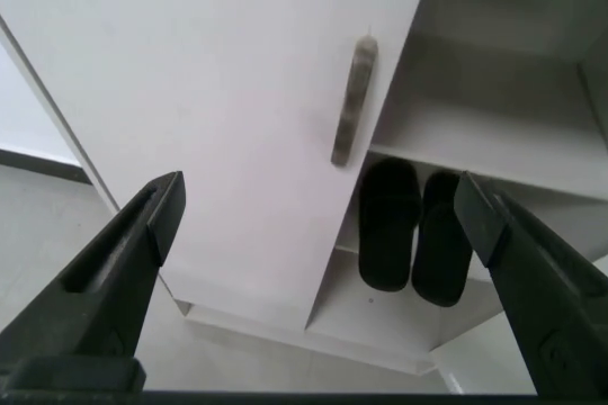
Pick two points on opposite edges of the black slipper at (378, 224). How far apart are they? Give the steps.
Actual size ~ 7.2 cm
Endpoints: (359, 224), (415, 225)
Size in the image = sqrt((415 - 359)**2 + (225 - 224)**2) = 56 px
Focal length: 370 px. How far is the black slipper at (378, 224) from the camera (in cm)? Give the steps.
Distance from the camera = focal length * actual size / size in the image = 370 * 7.2 / 56 = 47.6 cm
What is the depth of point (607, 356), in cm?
6.4
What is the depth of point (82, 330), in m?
0.07
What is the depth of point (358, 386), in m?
0.67
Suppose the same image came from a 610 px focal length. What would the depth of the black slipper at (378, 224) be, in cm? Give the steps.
Distance from the camera = focal length * actual size / size in the image = 610 * 7.2 / 56 = 78.4 cm
